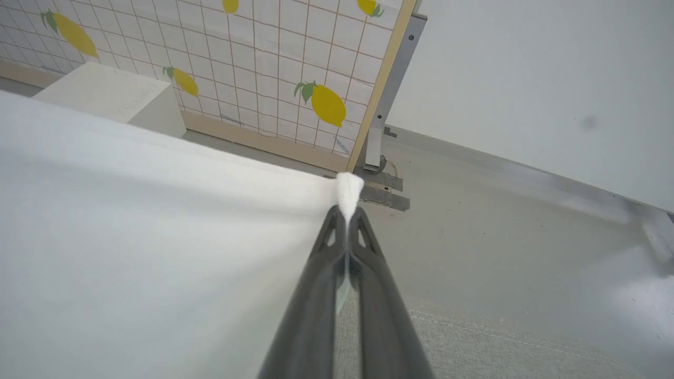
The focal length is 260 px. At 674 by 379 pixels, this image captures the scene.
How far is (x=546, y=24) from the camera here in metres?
0.517

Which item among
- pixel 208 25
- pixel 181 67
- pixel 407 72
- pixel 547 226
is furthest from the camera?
pixel 547 226

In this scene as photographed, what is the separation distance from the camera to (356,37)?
0.451 m

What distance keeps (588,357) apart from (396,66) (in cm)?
80.0

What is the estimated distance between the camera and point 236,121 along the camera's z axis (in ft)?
2.156

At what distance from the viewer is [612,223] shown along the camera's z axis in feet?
2.754

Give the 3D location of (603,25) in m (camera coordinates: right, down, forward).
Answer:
(0.545, -0.336, 0.494)

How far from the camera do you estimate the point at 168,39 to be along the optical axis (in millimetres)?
520

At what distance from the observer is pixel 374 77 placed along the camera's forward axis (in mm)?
500

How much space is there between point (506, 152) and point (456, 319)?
52.2 centimetres

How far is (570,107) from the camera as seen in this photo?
2.086 feet

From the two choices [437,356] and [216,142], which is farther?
[216,142]

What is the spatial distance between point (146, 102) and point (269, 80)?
0.274 metres

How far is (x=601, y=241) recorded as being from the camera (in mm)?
778

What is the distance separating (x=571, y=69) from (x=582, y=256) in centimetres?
52.7

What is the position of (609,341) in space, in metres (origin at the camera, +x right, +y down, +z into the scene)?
(0.659, 0.367, 0.586)

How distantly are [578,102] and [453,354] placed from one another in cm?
66.8

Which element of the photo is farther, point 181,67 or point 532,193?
point 532,193

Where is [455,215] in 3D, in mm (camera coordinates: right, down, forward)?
(337, 73, 733)

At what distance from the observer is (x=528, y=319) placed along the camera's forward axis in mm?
579

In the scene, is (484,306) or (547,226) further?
(547,226)

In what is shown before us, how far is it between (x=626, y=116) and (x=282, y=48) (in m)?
0.853

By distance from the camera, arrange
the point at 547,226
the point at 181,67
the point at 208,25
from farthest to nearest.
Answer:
1. the point at 547,226
2. the point at 181,67
3. the point at 208,25
